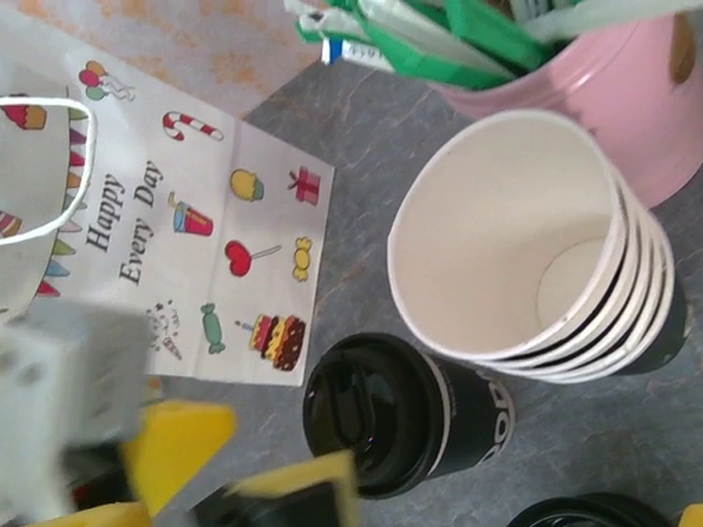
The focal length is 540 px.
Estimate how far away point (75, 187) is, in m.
0.348
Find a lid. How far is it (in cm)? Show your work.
Pixel: (367, 407)
Edge pixels: (366, 342), (366, 488)
Apparent size = 488 - 342 = 146 px
Actual size ~ 7.5 cm
Depth = focal length * actual size / apparent size = 540 * 7.5 / 146 = 27.7 cm
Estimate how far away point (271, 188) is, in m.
0.462
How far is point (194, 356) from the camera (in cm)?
41.6
